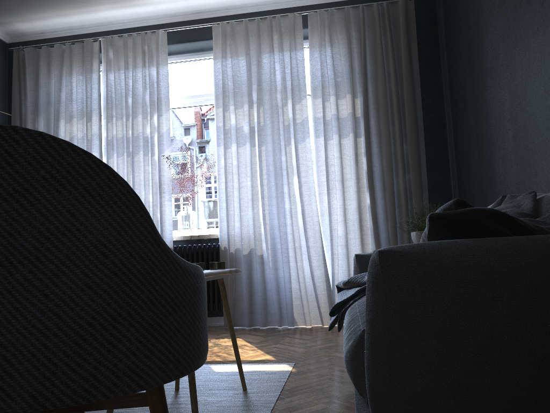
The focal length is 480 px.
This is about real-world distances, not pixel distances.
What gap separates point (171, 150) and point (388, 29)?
2344mm

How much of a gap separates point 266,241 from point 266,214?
9.0 inches

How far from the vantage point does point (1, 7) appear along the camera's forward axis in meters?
4.37

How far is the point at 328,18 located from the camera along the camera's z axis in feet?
14.0

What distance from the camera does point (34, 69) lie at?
4676mm

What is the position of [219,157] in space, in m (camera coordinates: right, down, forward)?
(-0.50, -0.51, 4.30)

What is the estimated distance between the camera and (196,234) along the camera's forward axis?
14.9ft

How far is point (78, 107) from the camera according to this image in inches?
180

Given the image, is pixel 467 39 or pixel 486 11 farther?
pixel 467 39

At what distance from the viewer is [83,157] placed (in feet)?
2.61

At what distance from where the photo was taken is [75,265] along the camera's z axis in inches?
31.1

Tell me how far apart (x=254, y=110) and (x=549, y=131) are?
104 inches

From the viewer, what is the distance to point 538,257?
832 millimetres

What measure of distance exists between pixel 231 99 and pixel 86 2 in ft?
5.25

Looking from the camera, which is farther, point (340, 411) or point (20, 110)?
point (20, 110)

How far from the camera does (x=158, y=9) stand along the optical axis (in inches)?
179

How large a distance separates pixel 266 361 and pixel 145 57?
10.3 feet

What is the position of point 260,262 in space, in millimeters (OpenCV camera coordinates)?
(-123, 415, 4122)

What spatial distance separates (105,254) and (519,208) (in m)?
1.20

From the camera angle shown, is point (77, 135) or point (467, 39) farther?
point (77, 135)

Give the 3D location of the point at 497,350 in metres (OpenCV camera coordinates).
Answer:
(0.37, 0.23, 0.79)

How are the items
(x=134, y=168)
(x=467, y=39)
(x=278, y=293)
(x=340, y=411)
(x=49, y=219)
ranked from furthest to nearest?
(x=134, y=168)
(x=278, y=293)
(x=467, y=39)
(x=340, y=411)
(x=49, y=219)

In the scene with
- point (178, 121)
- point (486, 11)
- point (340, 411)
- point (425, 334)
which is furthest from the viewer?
point (178, 121)
